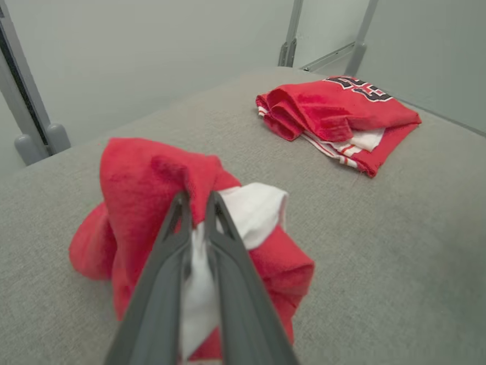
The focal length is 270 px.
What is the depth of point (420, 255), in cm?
23.7
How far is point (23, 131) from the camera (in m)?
0.583
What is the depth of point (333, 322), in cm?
19.6
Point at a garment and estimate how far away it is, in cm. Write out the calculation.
Position in the image: (335, 111)
Edge pixels: (275, 88), (399, 143)
Size in pixels = √((399 - 275)² + (143 - 88)²) = 136 px
Real size ≈ 17.1 cm
Depth = focal length · real size / size in pixels = 270 · 17.1 / 136 = 33.9 cm
